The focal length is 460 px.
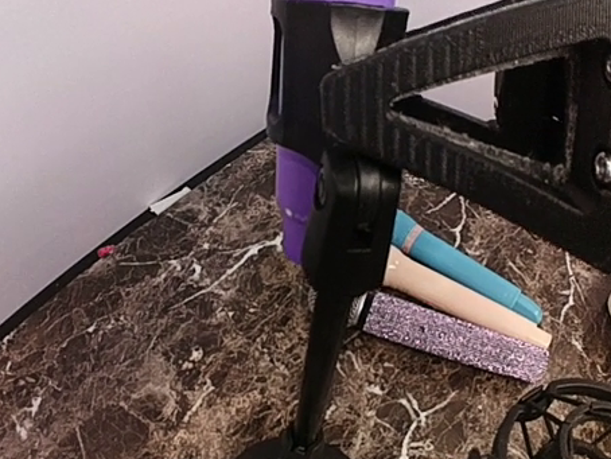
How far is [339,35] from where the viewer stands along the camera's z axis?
10.4cm

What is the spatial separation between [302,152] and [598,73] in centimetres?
7.5

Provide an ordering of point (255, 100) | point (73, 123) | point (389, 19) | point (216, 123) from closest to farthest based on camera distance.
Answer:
point (389, 19)
point (73, 123)
point (216, 123)
point (255, 100)

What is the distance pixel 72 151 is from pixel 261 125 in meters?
0.367

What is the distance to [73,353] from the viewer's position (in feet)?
1.269

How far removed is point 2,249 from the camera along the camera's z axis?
0.393 meters

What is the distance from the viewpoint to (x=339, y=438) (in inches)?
13.90

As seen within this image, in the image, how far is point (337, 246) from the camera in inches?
4.43

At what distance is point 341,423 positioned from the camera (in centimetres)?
36.3

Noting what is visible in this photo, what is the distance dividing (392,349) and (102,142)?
37.4cm

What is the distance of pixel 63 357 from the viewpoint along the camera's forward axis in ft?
1.253

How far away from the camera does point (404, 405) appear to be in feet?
1.249

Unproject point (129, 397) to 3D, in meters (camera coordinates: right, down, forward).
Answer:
(-0.153, 0.144, 0.362)

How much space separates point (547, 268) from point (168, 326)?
0.453 m

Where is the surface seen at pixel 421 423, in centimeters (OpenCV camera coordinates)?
(10.0, 16.8, 36.8)

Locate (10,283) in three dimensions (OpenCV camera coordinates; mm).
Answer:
(-309, 54, 414)

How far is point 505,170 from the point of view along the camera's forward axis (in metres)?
0.089

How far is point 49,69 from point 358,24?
0.383m

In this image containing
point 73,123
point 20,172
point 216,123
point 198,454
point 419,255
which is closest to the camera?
point 198,454

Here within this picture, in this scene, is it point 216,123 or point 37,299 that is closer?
point 37,299

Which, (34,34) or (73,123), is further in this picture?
(73,123)

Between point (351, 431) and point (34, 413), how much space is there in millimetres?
277

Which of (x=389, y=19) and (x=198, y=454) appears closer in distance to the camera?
(x=389, y=19)
